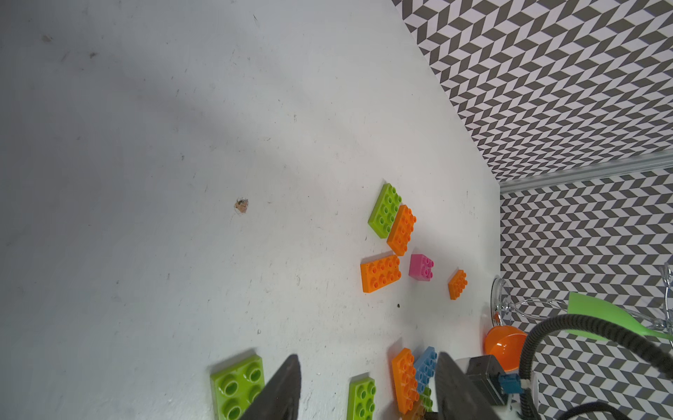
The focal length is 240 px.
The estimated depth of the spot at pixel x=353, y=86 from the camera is 0.291 metres.
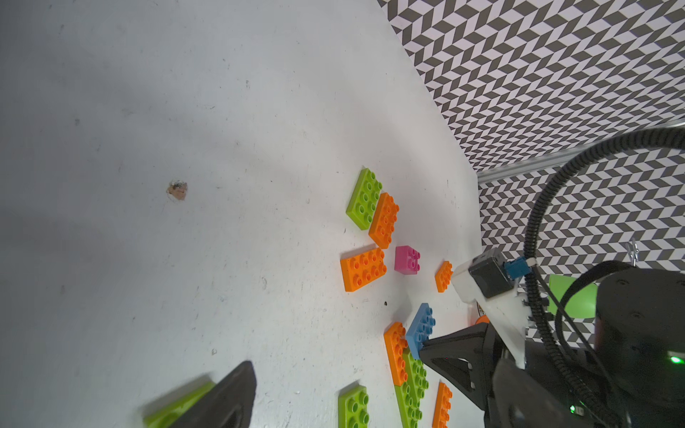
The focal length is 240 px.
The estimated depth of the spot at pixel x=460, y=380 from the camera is 0.259 metres.
